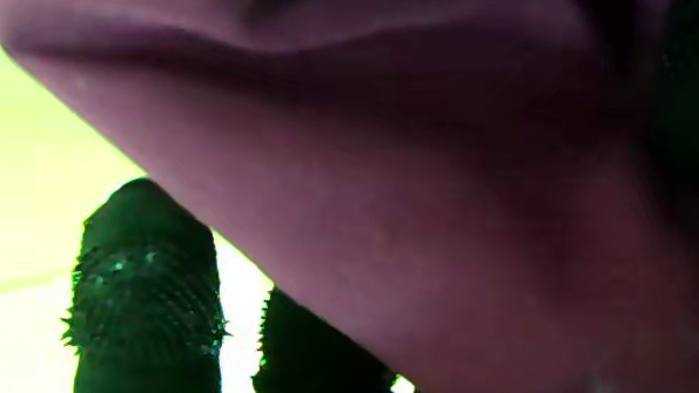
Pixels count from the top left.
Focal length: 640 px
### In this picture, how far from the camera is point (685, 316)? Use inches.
2.7

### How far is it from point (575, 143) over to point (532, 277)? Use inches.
0.7

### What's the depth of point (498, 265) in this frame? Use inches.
2.9

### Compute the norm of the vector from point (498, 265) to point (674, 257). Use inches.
0.8

